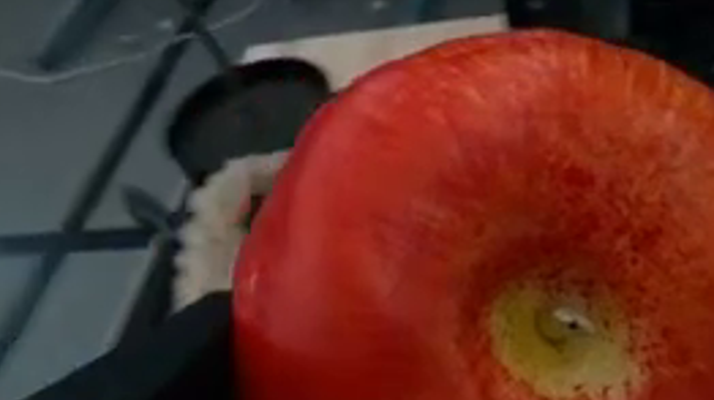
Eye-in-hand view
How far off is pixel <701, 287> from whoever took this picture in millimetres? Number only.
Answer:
84
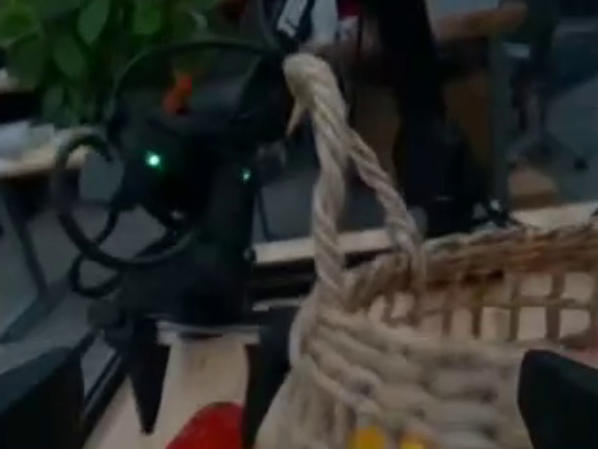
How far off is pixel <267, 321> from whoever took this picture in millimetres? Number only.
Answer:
440
